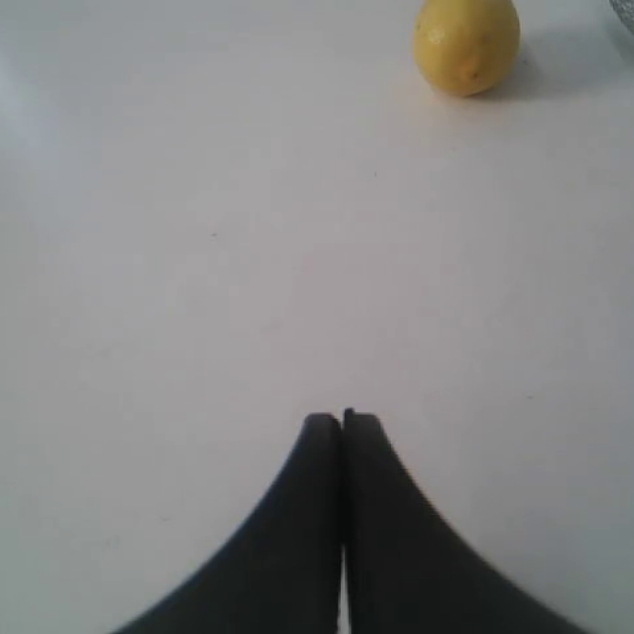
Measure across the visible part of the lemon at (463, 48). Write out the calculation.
Actual size ~ 5.3 cm
Opposite edges: (414, 48), (518, 48)
Size in the image = 518 - 414 = 104 px
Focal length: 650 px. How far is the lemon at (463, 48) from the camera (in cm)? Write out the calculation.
Distance from the camera = focal length * actual size / size in the image = 650 * 5.3 / 104 = 33.1 cm
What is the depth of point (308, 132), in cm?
36.1
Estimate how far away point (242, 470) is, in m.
0.23
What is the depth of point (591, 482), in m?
0.21
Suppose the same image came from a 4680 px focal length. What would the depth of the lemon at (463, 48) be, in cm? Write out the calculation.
Distance from the camera = focal length * actual size / size in the image = 4680 * 5.3 / 104 = 238.5 cm
